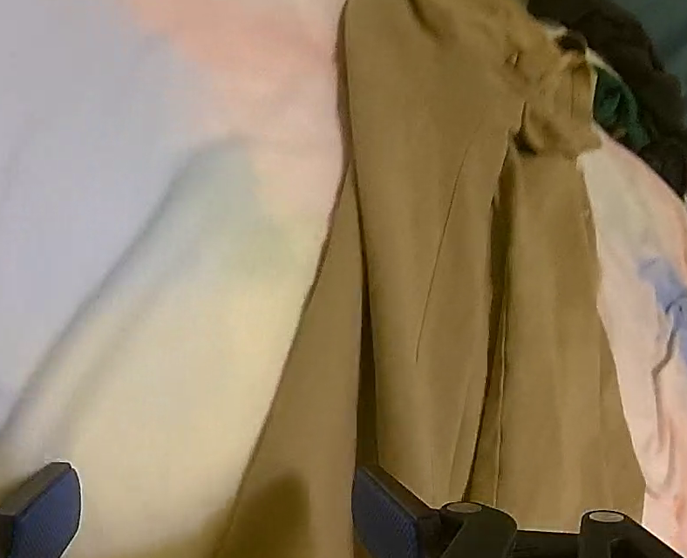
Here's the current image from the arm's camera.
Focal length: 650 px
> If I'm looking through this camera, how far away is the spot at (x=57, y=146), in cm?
Depth: 21.0 centimeters.
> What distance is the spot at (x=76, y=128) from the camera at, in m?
0.220 meters, roughly.
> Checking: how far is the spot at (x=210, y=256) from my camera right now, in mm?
It's about 233 millimeters away.
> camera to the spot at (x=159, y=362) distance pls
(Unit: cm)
Looks like 19.6 centimeters.
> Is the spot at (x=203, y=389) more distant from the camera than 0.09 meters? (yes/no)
yes
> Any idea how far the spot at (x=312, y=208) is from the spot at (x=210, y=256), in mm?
Somewhere around 67 millimeters.
